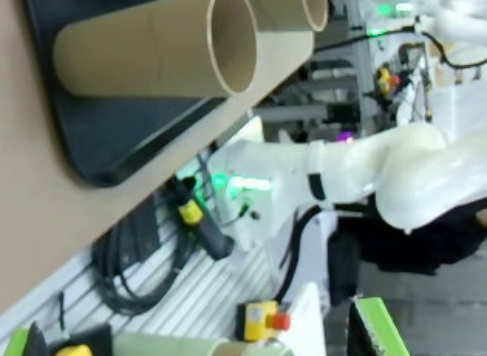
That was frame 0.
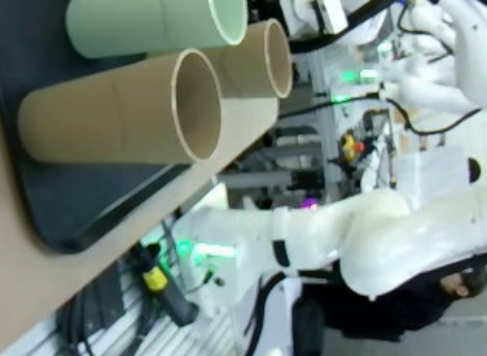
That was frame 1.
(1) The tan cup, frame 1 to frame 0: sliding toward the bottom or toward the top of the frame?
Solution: toward the top
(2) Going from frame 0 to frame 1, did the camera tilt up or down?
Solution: up
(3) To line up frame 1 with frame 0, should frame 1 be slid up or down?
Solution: up
